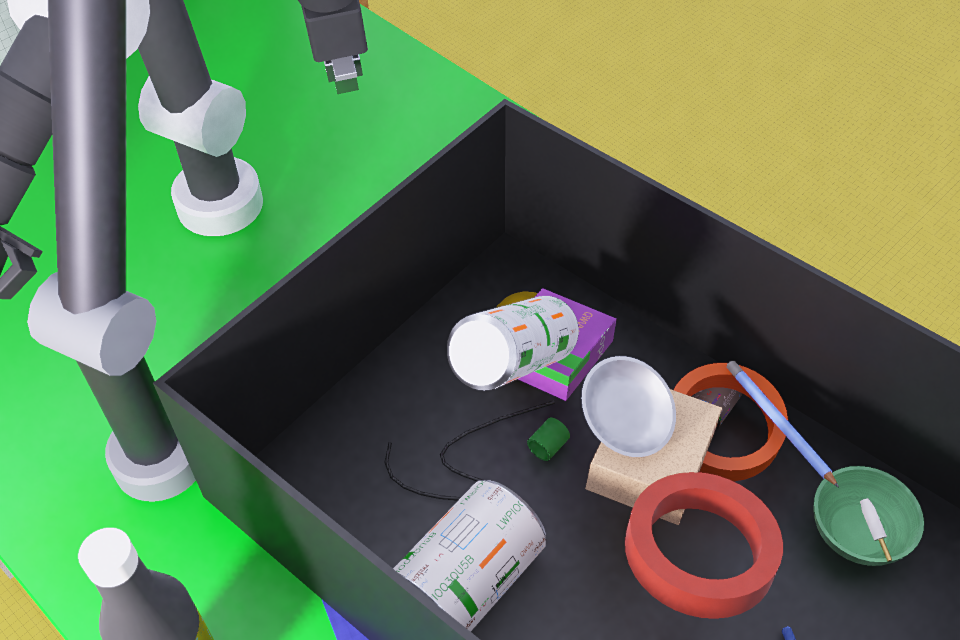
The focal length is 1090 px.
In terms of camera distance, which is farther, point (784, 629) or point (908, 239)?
point (908, 239)

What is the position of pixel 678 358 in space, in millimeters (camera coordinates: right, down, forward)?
(182, 35, 1000)

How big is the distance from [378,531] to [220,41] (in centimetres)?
68.5

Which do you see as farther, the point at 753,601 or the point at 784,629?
the point at 784,629

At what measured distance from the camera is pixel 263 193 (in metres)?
1.143

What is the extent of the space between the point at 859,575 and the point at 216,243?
675mm

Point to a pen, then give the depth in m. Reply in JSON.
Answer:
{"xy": [782, 422], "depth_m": 0.871}

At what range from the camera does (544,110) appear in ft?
7.903

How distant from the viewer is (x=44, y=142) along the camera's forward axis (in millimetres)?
802

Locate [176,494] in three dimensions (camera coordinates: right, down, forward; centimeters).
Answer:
(-25.6, 14.7, 91.9)

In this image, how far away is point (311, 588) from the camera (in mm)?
865

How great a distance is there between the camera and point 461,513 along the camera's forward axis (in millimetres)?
829

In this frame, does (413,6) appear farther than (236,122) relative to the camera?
Yes

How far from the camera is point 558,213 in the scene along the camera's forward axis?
101.8cm

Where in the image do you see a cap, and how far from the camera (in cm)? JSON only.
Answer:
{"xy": [548, 439], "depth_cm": 92.1}

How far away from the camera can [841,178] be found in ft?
7.434

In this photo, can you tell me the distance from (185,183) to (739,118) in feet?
5.163

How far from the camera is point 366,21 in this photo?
131.9cm

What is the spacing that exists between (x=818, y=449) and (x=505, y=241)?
36.1cm
